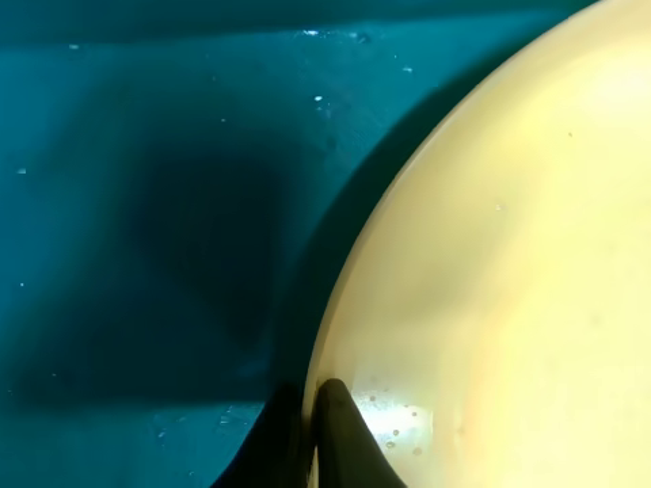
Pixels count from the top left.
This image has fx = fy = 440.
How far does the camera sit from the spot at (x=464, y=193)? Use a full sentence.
The camera is separated from the spot at (x=464, y=193) by 94 millimeters.

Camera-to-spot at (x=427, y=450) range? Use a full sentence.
From the viewpoint of this photo, the spot at (x=427, y=450) is 105 millimeters away.

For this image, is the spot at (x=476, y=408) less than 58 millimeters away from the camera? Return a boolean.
False

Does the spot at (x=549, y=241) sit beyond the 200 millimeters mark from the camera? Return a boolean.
False

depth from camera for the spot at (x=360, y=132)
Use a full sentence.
In camera coordinates, the spot at (x=360, y=132) has a depth of 91 millimeters.

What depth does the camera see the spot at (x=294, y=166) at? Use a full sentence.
The spot at (x=294, y=166) has a depth from the camera of 91 millimeters.

